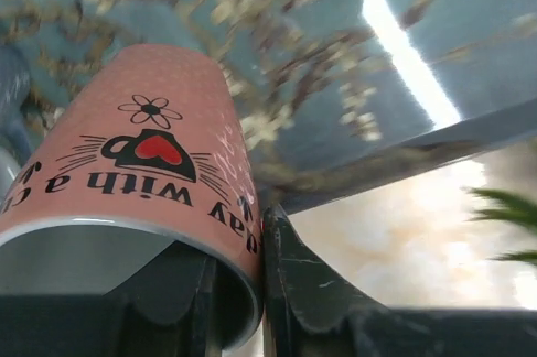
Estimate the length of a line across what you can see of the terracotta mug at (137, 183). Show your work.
Real size ≈ 5.6 cm
Endpoints: (30, 160), (257, 210)
Apparent size = sqrt((257 - 30)^2 + (210 - 160)^2) = 232 px
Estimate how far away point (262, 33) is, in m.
0.226
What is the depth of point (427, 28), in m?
0.212
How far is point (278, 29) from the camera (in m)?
0.224
